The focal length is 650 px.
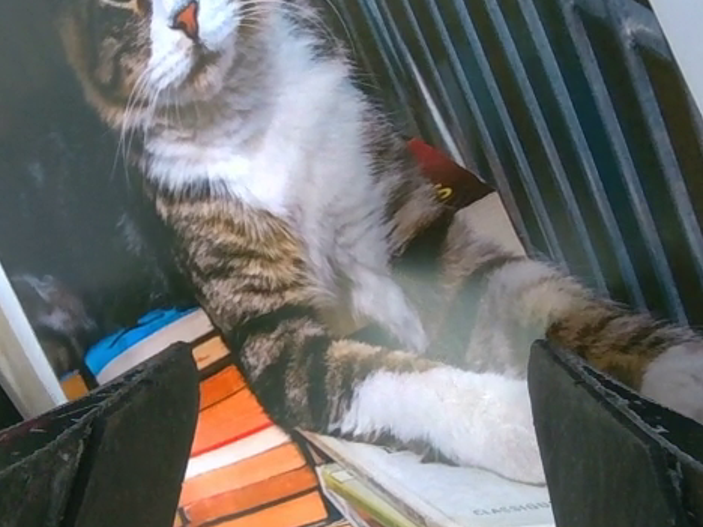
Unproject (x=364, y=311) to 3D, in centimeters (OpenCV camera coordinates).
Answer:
(0.4, 1.3, 17.5)

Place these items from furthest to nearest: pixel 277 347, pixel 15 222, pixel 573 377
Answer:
pixel 15 222 > pixel 277 347 > pixel 573 377

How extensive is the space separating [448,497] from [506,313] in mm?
62

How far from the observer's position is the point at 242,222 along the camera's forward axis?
19.1 centimetres

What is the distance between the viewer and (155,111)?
0.647ft

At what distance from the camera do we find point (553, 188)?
135mm

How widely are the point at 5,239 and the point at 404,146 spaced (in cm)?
19.9

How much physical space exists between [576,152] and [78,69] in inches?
6.36

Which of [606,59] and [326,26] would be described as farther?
[326,26]

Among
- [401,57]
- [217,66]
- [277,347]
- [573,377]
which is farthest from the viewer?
[277,347]

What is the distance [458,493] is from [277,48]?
0.417 feet

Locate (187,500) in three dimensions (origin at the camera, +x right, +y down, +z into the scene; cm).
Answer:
(-6.5, 9.4, 25.9)

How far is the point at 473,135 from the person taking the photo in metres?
0.14

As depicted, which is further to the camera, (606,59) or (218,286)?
(218,286)

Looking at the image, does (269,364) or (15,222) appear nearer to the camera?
(269,364)

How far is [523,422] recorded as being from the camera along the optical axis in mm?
157

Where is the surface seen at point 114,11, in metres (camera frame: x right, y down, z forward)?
(-0.070, -0.075, 0.194)

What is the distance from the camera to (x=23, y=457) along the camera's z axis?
0.274 ft

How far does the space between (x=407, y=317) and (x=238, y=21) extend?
88 millimetres

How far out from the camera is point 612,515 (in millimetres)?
97

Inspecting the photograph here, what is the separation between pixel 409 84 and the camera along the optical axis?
0.15 meters

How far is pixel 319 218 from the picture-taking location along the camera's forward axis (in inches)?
6.84

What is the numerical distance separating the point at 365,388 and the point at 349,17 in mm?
98
